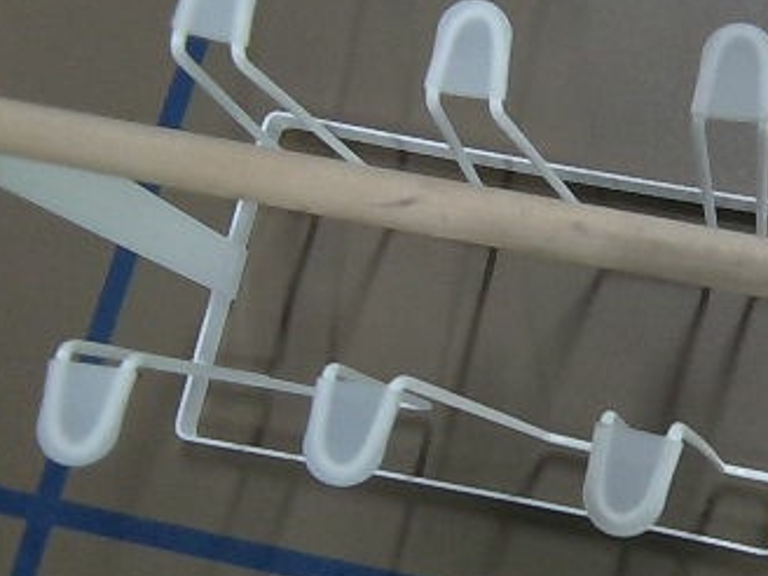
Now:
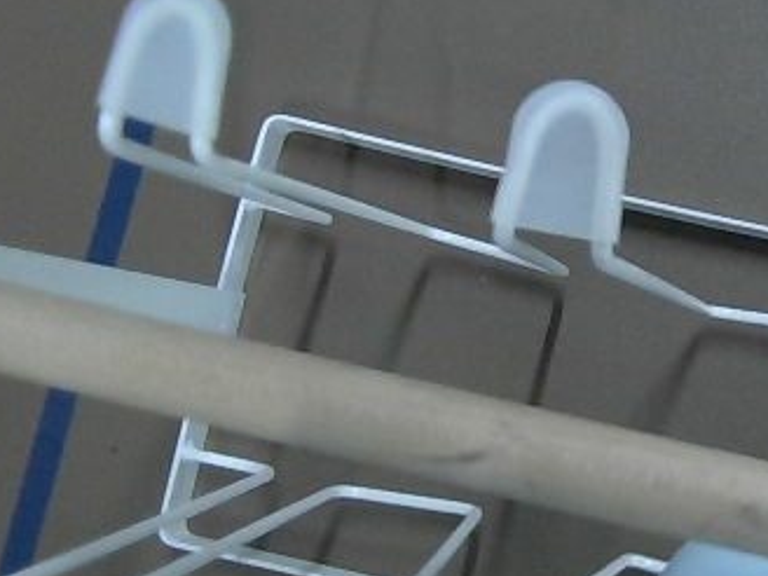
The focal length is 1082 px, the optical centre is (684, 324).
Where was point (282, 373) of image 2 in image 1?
[289, 160]
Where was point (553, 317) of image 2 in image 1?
[489, 260]
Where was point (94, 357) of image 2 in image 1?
[171, 154]
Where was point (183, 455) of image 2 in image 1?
[197, 367]
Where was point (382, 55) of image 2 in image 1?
[357, 71]
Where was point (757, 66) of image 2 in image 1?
[643, 71]
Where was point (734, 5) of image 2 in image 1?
[624, 28]
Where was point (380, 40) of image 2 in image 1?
[355, 61]
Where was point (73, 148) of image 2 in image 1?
hidden
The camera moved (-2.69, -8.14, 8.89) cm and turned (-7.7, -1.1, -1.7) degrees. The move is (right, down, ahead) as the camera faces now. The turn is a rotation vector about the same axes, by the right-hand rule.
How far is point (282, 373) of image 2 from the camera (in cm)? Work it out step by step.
Same point in image 1: (289, 160)
Lens distortion: small
Corrected for the turn = (289, 160) rotated by (7.7, 1.1, 1.7) degrees = (308, -3)
Disparity in y = -3 - 373 = -376 px
Pixels from centre = -3 - 324 = -327 px
Depth = (focal length * move down - pixels from centre * move ahead) / disparity = (1082 * (-8.14) - (-327) * 8.89) / (-376) = (-8807.48 - (-2907.03)) / (-376) = -5900.45 / (-376) = 15.7 cm
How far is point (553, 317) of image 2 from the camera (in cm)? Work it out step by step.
Same point in image 1: (489, 260)
Lens distortion: small
Corrected for the turn = (489, 260) rotated by (7.7, 1.1, 1.7) degrees = (511, 107)
Disparity in y = 107 - 317 = -210 px
Pixels from centre = 107 - 324 = -217 px
Depth = (focal length * move down - pixels from centre * move ahead) / disparity = (1082 * (-8.14) - (-217) * 8.89) / (-210) = (-8807.48 - (-1929.13)) / (-210) = -6878.35 / (-210) = 32.8 cm
